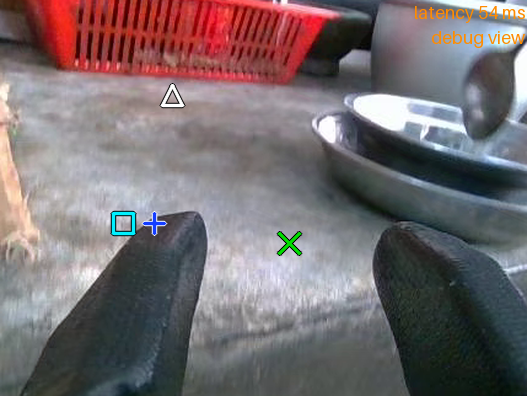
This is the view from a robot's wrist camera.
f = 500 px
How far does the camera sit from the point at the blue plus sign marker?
4.0 inches
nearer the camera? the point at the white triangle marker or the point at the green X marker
The point at the green X marker
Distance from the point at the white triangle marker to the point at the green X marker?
9.8 inches
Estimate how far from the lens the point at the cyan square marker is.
8.2 inches
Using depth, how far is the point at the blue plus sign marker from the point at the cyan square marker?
4.5 inches
